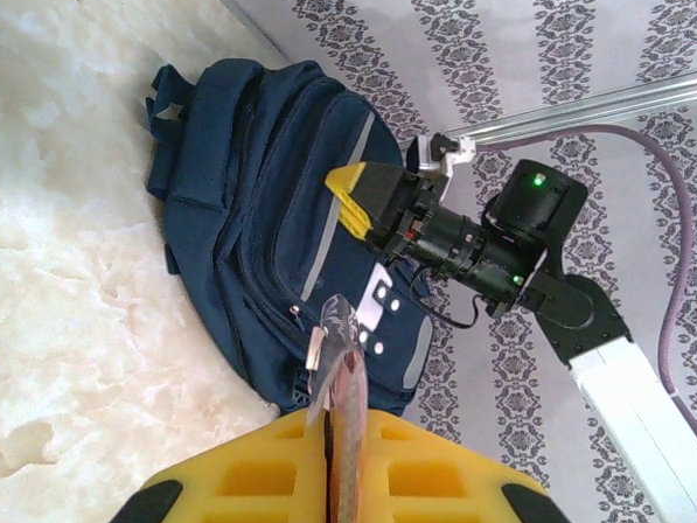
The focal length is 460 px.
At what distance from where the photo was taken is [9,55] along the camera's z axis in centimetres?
27.5

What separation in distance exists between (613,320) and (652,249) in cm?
44.2

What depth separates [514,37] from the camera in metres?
0.628

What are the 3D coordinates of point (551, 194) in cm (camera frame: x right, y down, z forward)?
(17.0, -5.6, 38.7)

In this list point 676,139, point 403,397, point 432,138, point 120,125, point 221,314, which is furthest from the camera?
point 676,139

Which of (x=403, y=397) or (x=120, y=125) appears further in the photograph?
(x=403, y=397)

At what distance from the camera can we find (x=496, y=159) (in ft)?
2.781

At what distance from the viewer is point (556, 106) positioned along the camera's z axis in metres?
0.786

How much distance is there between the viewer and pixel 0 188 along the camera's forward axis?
0.853 ft

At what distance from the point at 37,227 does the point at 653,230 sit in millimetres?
800

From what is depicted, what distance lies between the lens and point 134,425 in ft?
1.057

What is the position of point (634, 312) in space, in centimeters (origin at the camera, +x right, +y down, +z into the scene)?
(44.0, 7.8, 70.9)

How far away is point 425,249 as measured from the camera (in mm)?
406

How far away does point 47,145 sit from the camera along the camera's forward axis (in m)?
0.290

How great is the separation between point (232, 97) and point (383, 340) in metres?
0.332

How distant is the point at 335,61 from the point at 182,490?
679mm

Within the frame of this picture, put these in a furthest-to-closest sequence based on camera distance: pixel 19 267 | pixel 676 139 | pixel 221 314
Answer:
pixel 676 139, pixel 221 314, pixel 19 267

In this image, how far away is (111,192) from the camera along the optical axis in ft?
1.083

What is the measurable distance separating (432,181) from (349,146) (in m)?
0.095

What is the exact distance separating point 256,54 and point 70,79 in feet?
0.881

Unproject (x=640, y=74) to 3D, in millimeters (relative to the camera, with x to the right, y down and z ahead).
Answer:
(449, -288, 713)

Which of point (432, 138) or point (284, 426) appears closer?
point (284, 426)

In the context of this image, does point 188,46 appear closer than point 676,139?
Yes
